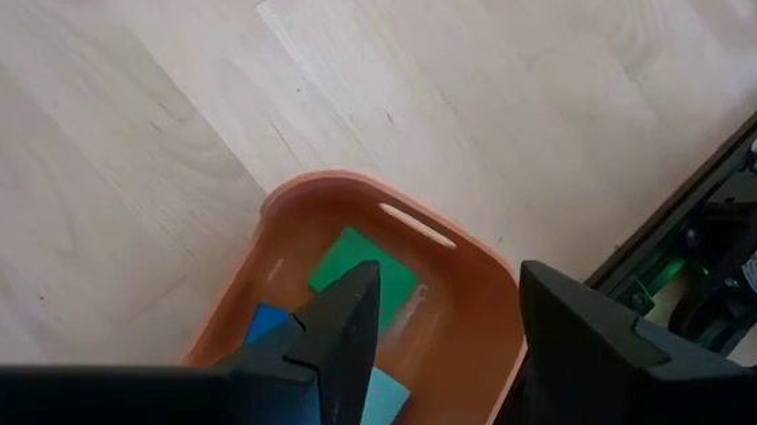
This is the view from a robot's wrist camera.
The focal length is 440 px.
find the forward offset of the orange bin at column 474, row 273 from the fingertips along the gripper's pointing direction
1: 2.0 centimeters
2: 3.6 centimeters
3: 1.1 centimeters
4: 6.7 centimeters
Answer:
4: 6.7 centimeters
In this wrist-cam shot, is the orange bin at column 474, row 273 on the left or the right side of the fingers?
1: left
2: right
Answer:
2: right
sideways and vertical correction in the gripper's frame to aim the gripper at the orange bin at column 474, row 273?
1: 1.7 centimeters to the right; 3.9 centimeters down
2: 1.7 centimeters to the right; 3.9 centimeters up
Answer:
1: 1.7 centimeters to the right; 3.9 centimeters down
